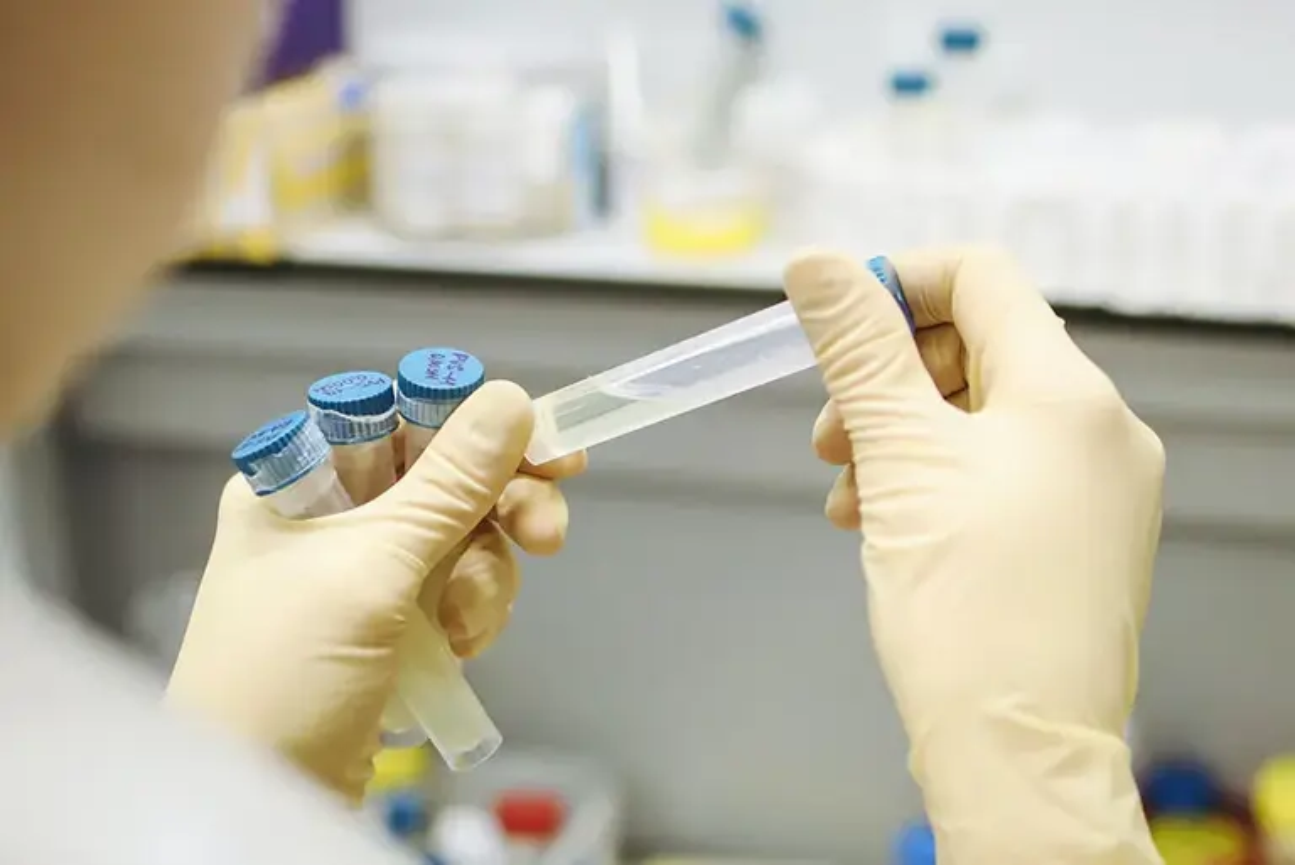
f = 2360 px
The blue bottle cap near <280, 452> sits 23.4 inches from the camera.
The z-distance from the camera to the plastic test tube near <434, 653> is 24.7 inches.
The white latex glove near <365, 590> is at a depth of 23.8 inches.
The distance between the lens and the surface at <1019, 663> is 22.8 inches.
Relative to the camera, the surface at <1042, 604> sits at a depth of 22.9 inches.
The camera sees the surface at <103, 142> at a depth of 15.6 inches.
In the real scene, the blue bottle cap near <280, 452> and the plastic test tube near <434, 653> are separated by 2.8 inches, point to point.
Between the white latex glove near <365, 590> and the surface at <1019, 663>, the distance is 6.5 inches.
